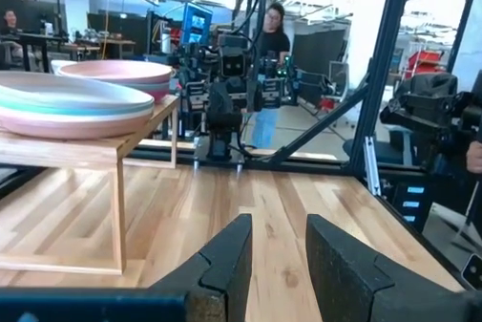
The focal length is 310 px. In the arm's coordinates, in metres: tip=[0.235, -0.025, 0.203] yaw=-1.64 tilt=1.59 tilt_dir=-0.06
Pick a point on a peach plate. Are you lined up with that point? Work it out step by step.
Peach plate: at (58, 127)
Going straight down, the gripper lands: below the image
Error right in the image ≈ -0.214 m
Error up in the image ≈ 0.219 m
Image right, in the arm's axes = (cos(yaw), sin(yaw)) = (cos(-1.64), sin(-1.64)) = (-0.069, -0.998)
Image up, in the arm's axes = (-sin(yaw), cos(yaw)) = (0.998, -0.069)
Move = error right × image right + error up × image up = -0.214 × (-0.069, -0.998) + 0.219 × (0.998, -0.069) = (0.233, 0.198) m
Target = tip + move = (0.235, -0.025) + (0.233, 0.198) = (0.468, 0.173) m
Length of the move = √(0.233² + 0.198²) = 0.306 m
Lined up (within 0.02 m)? 0.306 ≥ 0.02, so no
